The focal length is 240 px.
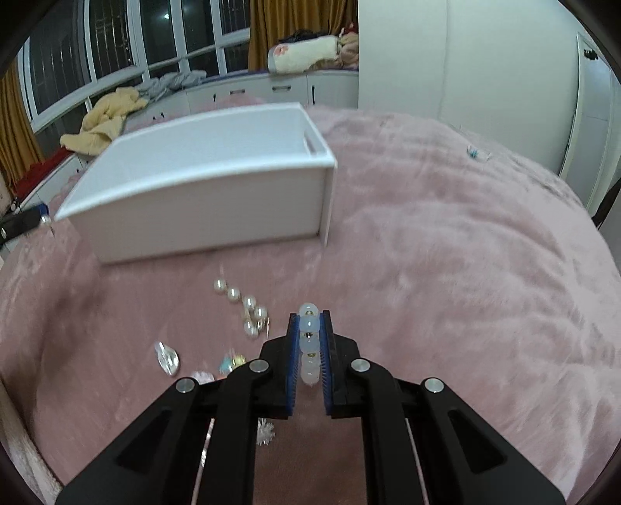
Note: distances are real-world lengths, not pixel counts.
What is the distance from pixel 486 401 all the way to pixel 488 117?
1232 mm

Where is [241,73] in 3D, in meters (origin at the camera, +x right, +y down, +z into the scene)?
(-0.577, -1.547, 1.493)

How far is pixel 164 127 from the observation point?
9.77 inches

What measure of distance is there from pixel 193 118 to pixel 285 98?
1358 millimetres

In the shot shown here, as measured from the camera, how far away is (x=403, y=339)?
17.2 centimetres

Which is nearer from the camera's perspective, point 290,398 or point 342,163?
point 290,398

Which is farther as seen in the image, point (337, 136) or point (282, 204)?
point (337, 136)

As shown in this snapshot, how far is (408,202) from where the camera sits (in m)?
0.28

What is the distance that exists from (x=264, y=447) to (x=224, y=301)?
0.13 meters

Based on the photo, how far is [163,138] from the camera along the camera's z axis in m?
0.26

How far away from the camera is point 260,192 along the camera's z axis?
194mm

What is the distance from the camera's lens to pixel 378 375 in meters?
0.07

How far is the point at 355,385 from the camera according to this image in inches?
2.86

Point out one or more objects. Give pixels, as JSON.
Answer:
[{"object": "pale bead string", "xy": [308, 345]}, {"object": "short pearl strand", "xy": [250, 302]}]

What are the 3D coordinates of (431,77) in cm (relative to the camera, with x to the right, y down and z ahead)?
(53.8, -80.3, 72.4)

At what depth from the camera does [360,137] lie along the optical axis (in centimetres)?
39.7

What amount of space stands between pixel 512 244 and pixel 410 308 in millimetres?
182

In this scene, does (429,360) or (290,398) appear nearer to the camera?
(290,398)
